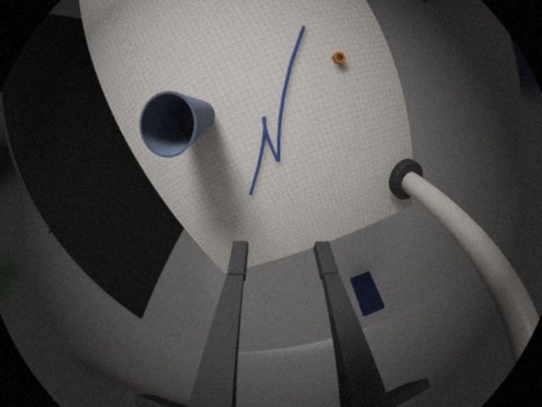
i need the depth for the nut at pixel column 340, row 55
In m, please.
Estimated at 0.205 metres.
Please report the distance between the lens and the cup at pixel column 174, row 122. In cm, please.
The camera is 22.4 centimetres from the cup at pixel column 174, row 122.
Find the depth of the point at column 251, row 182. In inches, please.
12.7 inches, roughly.
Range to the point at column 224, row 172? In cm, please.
31.2 centimetres, roughly.
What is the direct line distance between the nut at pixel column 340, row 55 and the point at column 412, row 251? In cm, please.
It's about 238.8 centimetres.
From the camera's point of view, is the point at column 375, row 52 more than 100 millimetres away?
yep
